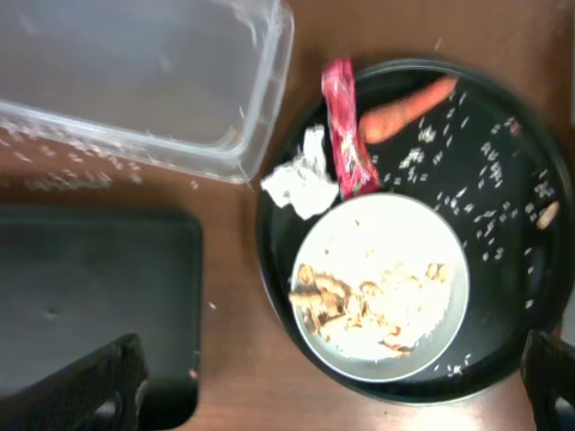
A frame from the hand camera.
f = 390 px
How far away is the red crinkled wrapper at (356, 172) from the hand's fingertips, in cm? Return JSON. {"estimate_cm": 30.9}
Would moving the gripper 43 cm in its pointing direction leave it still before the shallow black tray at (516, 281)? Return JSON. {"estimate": false}
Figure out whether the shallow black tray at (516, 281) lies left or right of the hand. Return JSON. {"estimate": "right"}
